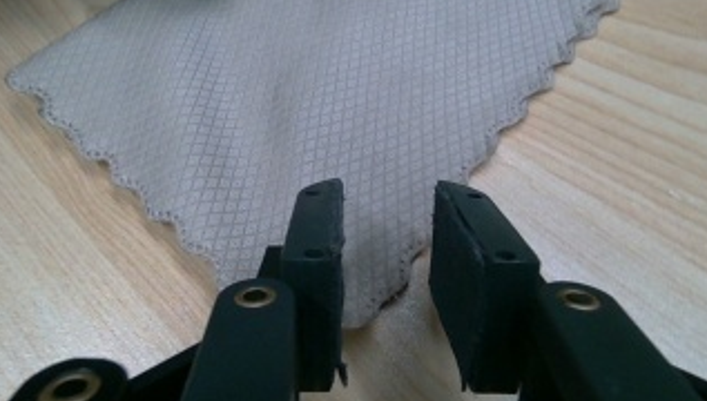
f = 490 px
Prompt: Depth estimate for the surface at (157, 168), please.
A. 7.6 cm
B. 12.8 cm
Response: B.

Prompt: Estimate the distance from the camera to the surface at (172, 132).
A. 13.3 cm
B. 8.6 cm
Response: A.

Prompt: Which lies at the greater depth: the surface at (623, 319) or the surface at (21, 197)?
A. the surface at (21, 197)
B. the surface at (623, 319)
Response: A.

